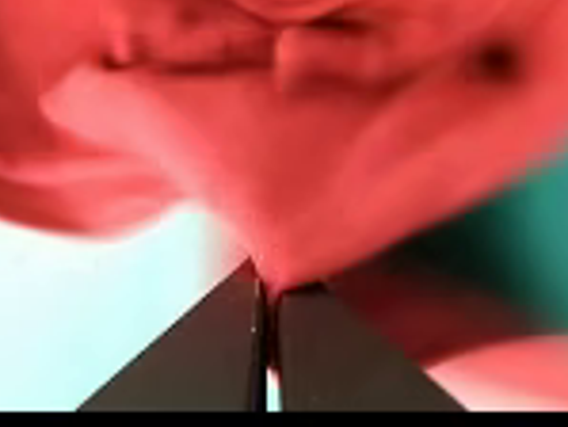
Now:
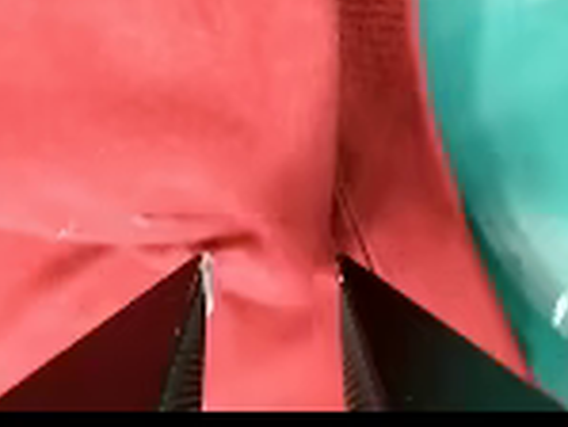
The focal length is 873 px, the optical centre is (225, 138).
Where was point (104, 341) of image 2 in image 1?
on the gripper
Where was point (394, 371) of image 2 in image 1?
on the gripper
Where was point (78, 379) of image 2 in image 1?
on the gripper
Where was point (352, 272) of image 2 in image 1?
on the gripper
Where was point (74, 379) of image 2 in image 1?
on the gripper
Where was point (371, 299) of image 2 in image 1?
on the gripper
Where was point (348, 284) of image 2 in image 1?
on the gripper
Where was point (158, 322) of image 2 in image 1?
on the gripper
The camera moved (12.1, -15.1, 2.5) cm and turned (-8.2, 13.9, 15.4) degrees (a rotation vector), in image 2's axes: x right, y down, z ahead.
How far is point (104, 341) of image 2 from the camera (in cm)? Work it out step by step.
In image 1: it moves with the camera, so can't triangulate
Depth by eye ~ 12.3 cm
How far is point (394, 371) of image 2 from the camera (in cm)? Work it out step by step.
In image 1: it moves with the camera, so can't triangulate
Depth by eye ~ 11.8 cm
